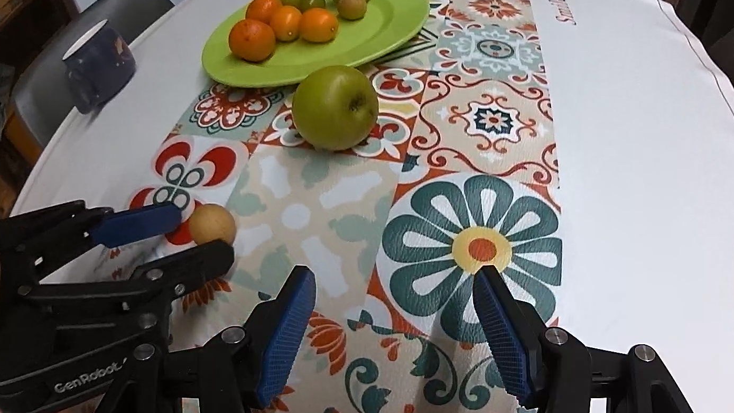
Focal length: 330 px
The large green apple seen at (335, 108) measures 0.049 m across.
The 3D distance between the large green apple seen at (335, 108) and the white table seen at (654, 137) comes to 0.229 m.
The range from the camera to the large green apple seen at (335, 108) is 0.162 m.
